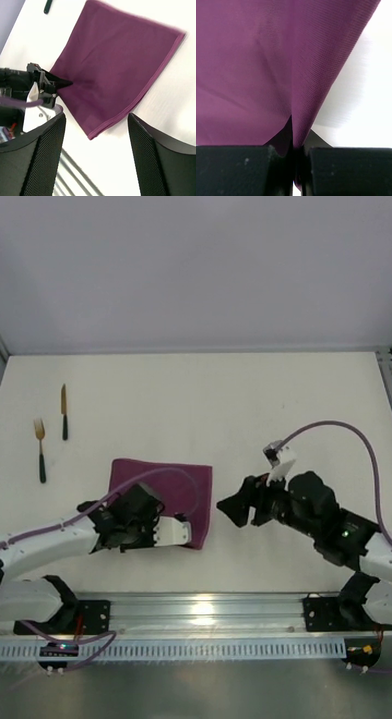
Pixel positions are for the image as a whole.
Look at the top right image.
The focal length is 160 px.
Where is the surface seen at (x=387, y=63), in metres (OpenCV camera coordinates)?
(0.062, -0.023, 0.103)

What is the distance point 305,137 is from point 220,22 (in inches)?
4.08

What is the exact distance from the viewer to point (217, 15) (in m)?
0.118

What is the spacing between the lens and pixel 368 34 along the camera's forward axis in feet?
0.323

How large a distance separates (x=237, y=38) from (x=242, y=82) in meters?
0.039

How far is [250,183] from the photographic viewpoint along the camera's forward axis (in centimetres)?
3.0

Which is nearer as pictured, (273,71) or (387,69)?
(387,69)

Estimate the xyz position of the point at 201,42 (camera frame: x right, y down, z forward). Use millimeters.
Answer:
(-76, -46, 133)

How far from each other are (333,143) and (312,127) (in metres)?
0.026

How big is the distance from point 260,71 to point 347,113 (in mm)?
81

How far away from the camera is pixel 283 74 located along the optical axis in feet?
0.429

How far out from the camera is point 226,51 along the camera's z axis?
13.2 cm

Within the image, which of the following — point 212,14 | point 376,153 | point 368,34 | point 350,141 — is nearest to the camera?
point 376,153

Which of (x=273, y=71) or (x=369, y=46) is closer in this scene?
(x=369, y=46)

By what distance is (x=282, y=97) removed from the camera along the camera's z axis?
14.1cm

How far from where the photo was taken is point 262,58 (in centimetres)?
12.8

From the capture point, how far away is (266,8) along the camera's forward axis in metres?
0.108
